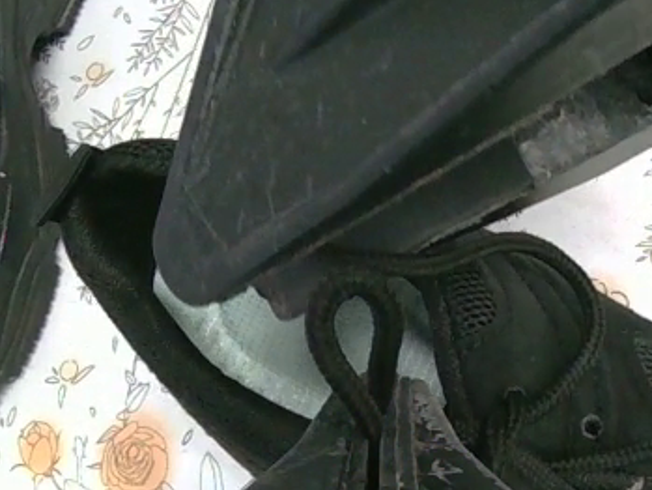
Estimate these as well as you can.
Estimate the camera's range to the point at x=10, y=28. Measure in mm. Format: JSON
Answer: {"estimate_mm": 301}
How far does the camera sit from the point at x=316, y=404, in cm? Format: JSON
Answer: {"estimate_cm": 17.6}
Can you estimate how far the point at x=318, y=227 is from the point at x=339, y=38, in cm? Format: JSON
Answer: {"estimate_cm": 2.4}
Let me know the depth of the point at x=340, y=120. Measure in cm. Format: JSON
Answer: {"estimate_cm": 10.4}
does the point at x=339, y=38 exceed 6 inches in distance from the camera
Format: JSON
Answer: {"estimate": false}
